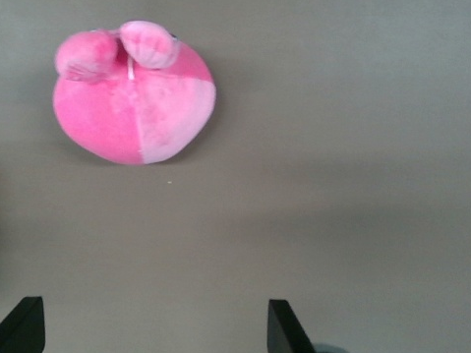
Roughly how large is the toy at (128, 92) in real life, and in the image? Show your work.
Physical span ≈ 19.0 cm
Endpoints: (53, 92), (215, 92)
Span in the image = 215 − 53 = 162 px
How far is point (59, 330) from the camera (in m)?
0.603
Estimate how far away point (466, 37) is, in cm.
51.1
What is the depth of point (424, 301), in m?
0.599
